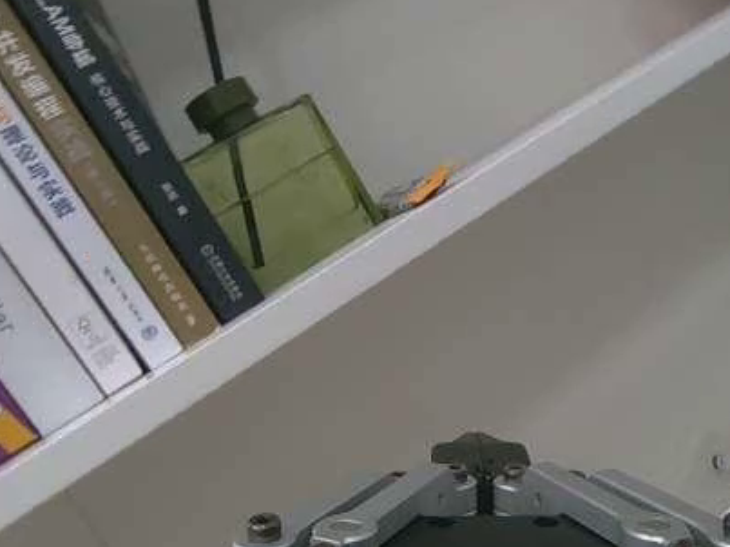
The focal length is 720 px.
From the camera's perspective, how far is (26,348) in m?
0.334

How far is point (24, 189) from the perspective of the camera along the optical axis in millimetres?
335

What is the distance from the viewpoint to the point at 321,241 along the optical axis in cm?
42.9

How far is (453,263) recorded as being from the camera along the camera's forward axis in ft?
1.924

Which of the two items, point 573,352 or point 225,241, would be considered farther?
point 573,352

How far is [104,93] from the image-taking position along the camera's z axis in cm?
34.6

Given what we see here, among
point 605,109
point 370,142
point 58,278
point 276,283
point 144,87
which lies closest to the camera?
point 58,278

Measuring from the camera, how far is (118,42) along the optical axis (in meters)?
0.522

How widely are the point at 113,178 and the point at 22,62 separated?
0.206 feet

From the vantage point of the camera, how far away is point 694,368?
645 millimetres

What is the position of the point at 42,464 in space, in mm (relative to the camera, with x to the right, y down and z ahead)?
(-121, 73, 281)

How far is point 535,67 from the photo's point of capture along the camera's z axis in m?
0.619

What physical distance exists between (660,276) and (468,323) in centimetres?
20.1

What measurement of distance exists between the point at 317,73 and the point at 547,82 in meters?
0.206

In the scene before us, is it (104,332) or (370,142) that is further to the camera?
(370,142)

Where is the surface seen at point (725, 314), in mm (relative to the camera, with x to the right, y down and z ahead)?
(351, 39, 659)

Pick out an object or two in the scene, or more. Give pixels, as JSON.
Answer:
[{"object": "green glass diffuser", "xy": [276, 182]}]
